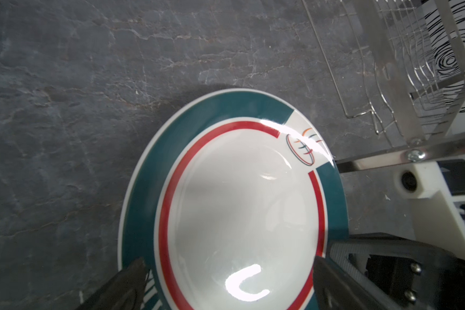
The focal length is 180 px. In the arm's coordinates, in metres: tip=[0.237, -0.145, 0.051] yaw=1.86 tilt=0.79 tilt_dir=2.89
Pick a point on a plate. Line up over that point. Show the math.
Plate: pixel (234, 210)
Where the gripper would land: (203, 248)
Error right in the picture ≈ 0.025 m
Error up in the picture ≈ 0.024 m
Picture right, in the arm's axes = (cos(yaw), sin(yaw)) = (cos(1.86), sin(1.86)) = (-0.285, 0.958)
Picture up, in the arm's axes = (-sin(yaw), cos(yaw)) = (-0.958, -0.285)
Move = error right × picture right + error up × picture up = 0.025 × (-0.285, 0.958) + 0.024 × (-0.958, -0.285) = (-0.030, 0.017) m
Goal = tip + move = (0.237, -0.145) + (-0.030, 0.017) = (0.207, -0.128) m
Distance to move = √((-0.030)² + 0.017²) = 0.034 m
Already lined up (within 0.02 m)? 0.034 ≥ 0.02, so no
